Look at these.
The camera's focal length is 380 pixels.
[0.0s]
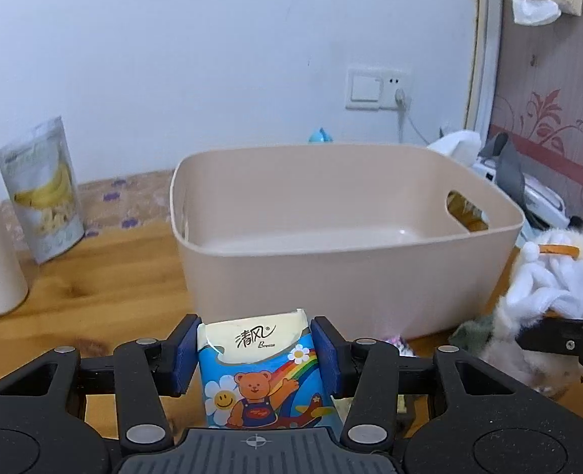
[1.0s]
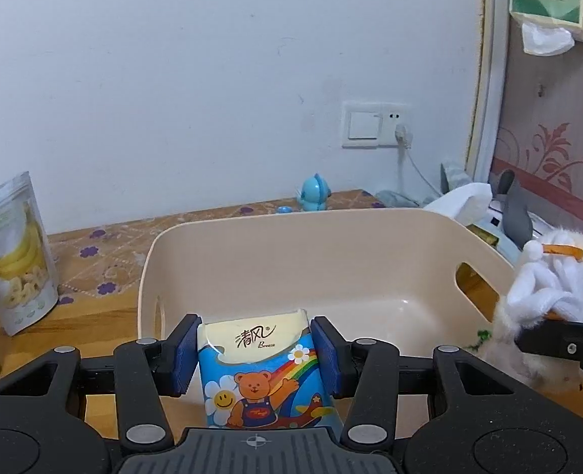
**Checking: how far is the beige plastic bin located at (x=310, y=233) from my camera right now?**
I'd estimate 36.9 cm.

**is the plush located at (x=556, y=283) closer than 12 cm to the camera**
no

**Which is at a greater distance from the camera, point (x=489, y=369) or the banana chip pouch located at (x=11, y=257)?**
The farther one is the banana chip pouch located at (x=11, y=257).

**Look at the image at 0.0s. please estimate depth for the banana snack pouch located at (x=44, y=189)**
I'd estimate 37.2 cm.

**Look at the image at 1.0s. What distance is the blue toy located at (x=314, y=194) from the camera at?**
Maybe 60.2 cm.

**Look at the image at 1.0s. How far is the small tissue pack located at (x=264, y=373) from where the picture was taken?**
12.5 cm from the camera.

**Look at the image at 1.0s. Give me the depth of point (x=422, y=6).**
Somewhere near 63.3 cm.

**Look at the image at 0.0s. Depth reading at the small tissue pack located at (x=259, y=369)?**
Looks like 12.6 cm.

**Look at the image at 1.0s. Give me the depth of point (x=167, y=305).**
About 31.3 cm.

